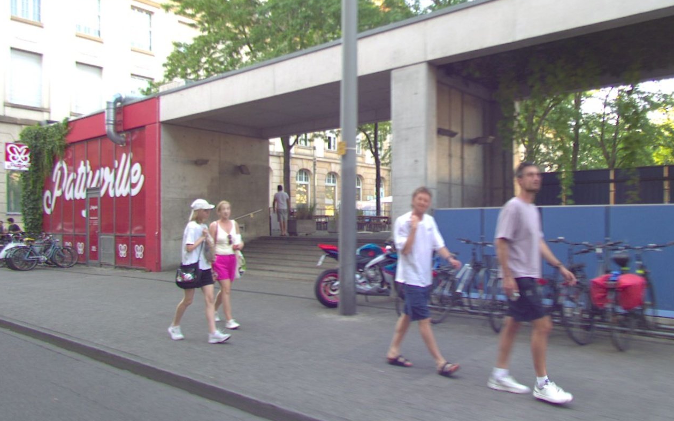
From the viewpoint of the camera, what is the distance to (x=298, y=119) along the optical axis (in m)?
16.4

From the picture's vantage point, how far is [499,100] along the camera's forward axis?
34.9 ft

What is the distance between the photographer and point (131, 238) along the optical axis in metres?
16.8

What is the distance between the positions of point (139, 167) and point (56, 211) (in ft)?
20.7

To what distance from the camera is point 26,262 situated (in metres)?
18.1

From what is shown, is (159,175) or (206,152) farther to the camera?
(206,152)

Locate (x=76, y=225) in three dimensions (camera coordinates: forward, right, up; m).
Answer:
(19.56, -9.08, -0.51)

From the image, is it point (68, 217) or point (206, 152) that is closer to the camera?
point (206, 152)

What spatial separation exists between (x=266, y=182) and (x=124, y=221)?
455 centimetres

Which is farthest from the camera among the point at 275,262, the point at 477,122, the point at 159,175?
the point at 159,175

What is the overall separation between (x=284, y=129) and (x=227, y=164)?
2115 millimetres

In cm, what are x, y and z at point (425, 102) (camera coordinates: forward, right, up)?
(949, 160, 188)

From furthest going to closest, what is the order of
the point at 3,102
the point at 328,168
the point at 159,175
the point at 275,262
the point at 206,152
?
the point at 328,168 → the point at 3,102 → the point at 206,152 → the point at 159,175 → the point at 275,262

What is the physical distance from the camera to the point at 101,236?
18199 millimetres

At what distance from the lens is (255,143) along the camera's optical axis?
18.2 metres

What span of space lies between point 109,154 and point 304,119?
6554 millimetres

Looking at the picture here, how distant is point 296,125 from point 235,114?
7.09 feet

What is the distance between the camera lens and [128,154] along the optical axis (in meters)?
17.1

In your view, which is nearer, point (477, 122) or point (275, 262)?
point (477, 122)

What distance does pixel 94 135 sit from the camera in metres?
18.5

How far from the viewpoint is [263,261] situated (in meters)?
14.9

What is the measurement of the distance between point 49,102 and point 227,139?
21.2 m

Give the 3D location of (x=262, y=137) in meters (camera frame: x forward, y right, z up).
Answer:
(18.26, -2.46, 2.39)
